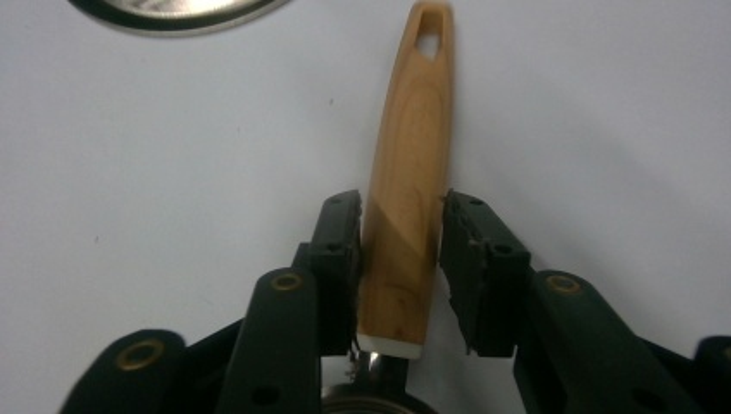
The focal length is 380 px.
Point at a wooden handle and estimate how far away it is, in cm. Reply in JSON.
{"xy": [402, 221], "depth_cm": 9.5}
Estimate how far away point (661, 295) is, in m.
0.112
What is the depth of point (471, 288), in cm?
7.7
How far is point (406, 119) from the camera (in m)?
0.102
